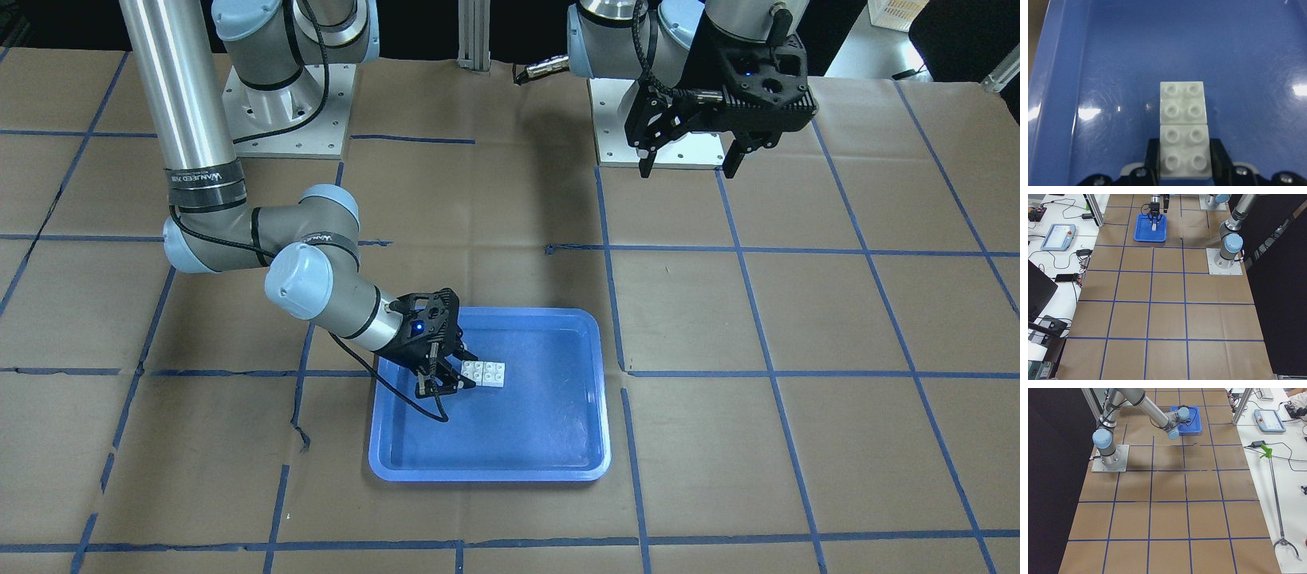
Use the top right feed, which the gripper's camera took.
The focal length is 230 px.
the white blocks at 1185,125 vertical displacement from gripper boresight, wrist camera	Up by 24 mm
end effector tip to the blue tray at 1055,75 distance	110 mm
